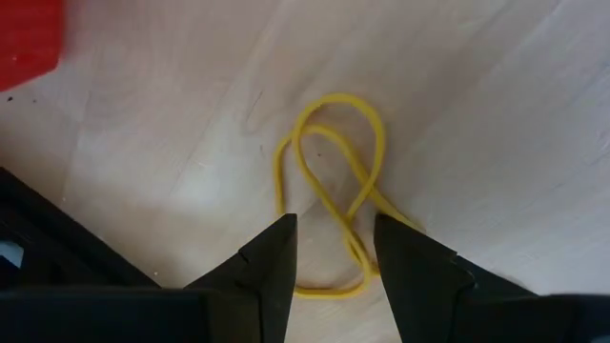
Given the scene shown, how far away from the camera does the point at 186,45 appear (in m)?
0.095

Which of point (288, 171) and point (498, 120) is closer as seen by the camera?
point (498, 120)

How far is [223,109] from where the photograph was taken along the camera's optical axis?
101 millimetres

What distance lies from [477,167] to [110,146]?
13.3cm

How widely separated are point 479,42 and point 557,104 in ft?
0.080

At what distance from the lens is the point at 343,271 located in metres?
0.117

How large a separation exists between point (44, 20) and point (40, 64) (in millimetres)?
15

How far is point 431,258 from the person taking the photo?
72mm

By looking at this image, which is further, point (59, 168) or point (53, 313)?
point (59, 168)

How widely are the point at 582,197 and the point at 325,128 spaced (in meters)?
0.072

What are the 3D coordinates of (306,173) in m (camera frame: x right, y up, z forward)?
(0.000, 0.000, 0.101)

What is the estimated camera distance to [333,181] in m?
0.102

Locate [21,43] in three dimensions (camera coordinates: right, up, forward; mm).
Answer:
(-91, 41, 97)

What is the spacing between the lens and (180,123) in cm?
10.8

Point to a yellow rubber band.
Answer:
[334, 191]

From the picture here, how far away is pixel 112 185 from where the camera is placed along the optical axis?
0.133 meters

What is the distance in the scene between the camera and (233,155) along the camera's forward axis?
108mm

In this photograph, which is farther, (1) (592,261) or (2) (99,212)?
(2) (99,212)
